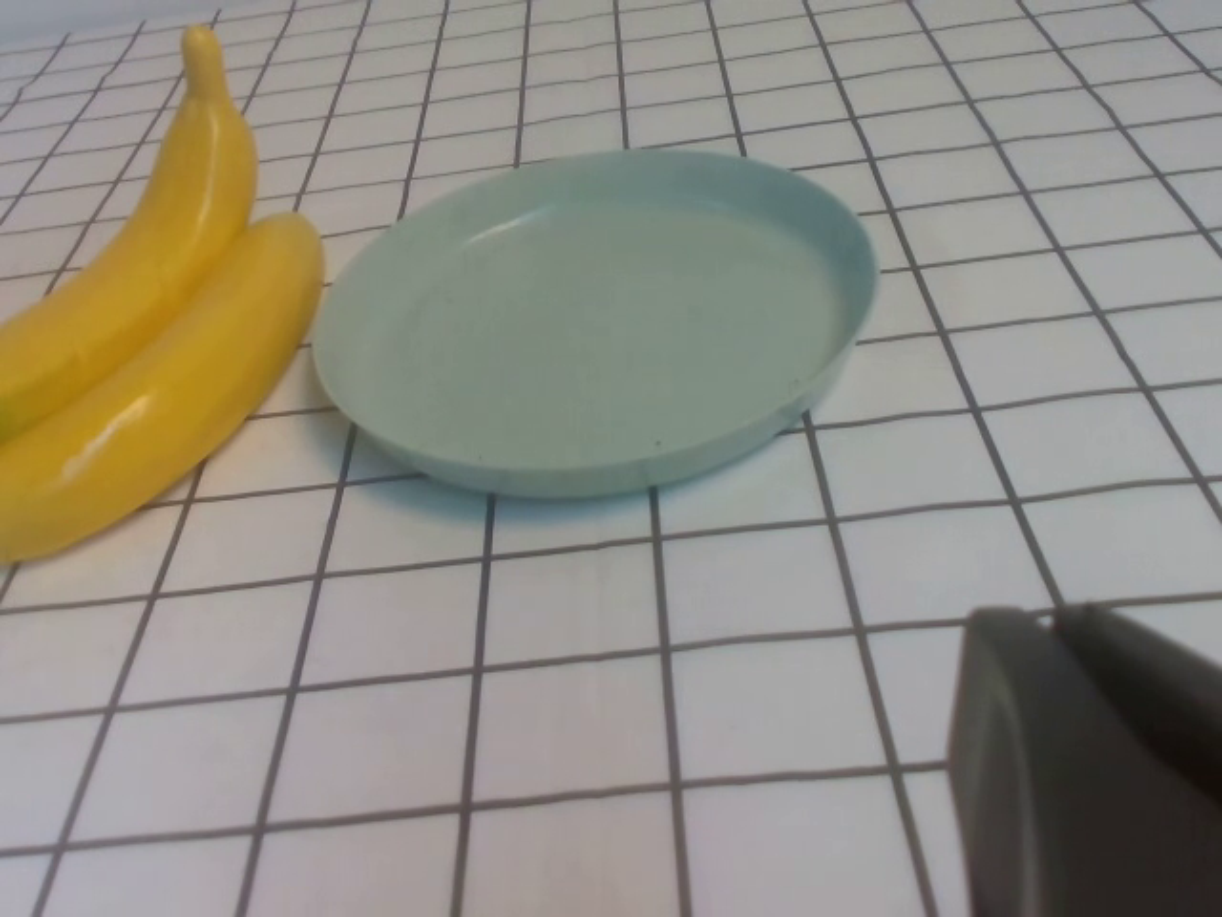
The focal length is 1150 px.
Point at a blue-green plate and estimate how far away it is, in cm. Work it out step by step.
Pixel: (594, 316)
Endpoints: (313, 361), (874, 290)
Span in the image = √((874 - 313)² + (361 - 290)²) = 565 px
Physical span ≈ 18.4 cm
Distance = focal length · physical span / span in the image = 1150 · 18.4 / 565 = 37.5 cm
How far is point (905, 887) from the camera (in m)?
0.237
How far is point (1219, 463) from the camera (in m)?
0.319
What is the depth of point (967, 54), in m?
0.535
